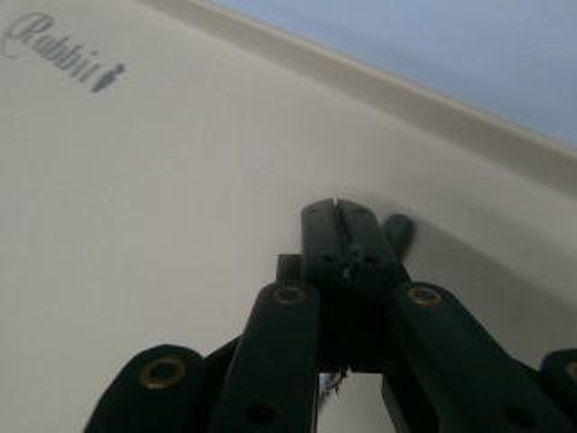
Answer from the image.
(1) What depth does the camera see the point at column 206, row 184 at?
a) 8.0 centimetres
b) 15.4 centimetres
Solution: b)
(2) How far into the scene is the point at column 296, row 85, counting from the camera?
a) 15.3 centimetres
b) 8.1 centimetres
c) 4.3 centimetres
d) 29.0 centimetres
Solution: a)
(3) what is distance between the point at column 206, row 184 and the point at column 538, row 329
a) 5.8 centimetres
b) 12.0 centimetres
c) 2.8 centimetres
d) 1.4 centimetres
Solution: b)
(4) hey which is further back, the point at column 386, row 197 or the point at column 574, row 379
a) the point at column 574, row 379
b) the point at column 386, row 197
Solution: b)
